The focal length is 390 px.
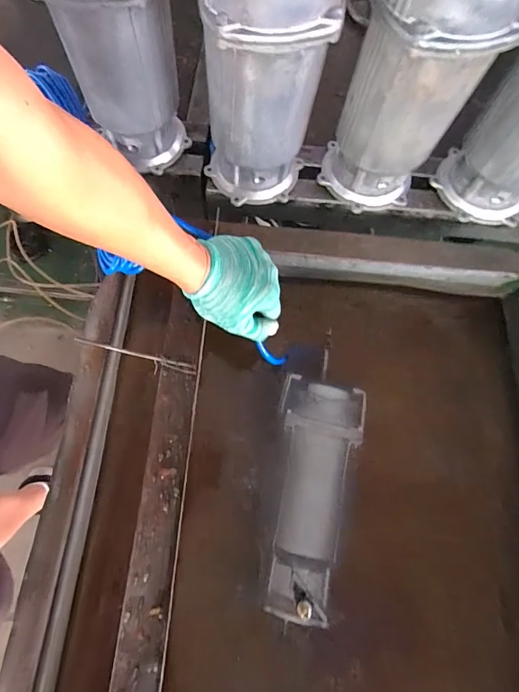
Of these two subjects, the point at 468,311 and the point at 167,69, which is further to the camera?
the point at 468,311

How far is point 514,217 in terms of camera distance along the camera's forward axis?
1.828 ft

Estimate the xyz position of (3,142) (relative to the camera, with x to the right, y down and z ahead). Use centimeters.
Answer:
(-14.5, -11.5, 19.5)

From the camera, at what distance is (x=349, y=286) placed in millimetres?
630

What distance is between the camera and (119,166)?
0.27 m

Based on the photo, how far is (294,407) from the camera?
0.56 m

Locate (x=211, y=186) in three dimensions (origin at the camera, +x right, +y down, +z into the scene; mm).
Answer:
(-73, -238, 541)

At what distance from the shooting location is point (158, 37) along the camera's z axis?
1.211ft

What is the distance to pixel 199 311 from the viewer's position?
42.8cm

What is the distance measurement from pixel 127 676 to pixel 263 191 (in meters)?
0.56

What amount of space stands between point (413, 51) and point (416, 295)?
360 mm

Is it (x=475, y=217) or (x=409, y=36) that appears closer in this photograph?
(x=409, y=36)

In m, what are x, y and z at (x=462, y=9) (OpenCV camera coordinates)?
(0.162, -0.274, 0.302)

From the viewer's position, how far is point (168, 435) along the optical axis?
0.45 meters

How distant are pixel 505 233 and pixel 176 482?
57.9 centimetres

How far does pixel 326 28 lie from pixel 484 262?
369mm

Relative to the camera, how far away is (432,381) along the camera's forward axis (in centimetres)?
66.1

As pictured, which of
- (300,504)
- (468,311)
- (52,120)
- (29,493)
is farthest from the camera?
(29,493)

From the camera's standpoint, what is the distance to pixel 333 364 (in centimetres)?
68.3

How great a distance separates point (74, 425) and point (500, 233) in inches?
25.54

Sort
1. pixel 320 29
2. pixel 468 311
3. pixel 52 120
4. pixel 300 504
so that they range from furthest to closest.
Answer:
pixel 468 311 > pixel 300 504 > pixel 320 29 > pixel 52 120

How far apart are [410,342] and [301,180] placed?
31.5cm

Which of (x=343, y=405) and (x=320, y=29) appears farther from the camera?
(x=343, y=405)
